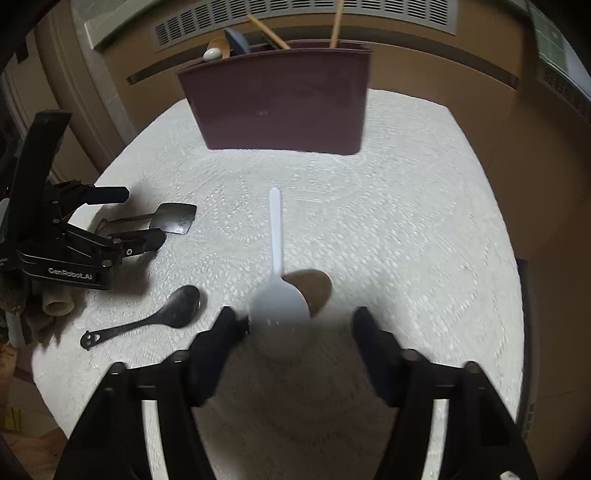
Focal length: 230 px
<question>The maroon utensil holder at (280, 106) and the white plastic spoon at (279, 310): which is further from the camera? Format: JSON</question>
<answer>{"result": "maroon utensil holder"}</answer>
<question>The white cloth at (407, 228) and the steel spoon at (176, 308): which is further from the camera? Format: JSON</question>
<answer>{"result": "white cloth"}</answer>
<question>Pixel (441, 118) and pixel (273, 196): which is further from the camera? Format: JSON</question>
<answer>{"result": "pixel (441, 118)"}</answer>
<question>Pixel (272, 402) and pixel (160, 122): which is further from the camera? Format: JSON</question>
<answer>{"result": "pixel (160, 122)"}</answer>
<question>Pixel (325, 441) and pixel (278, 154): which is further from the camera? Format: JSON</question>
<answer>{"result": "pixel (278, 154)"}</answer>
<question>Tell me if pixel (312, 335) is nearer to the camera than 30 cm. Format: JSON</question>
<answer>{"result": true}</answer>
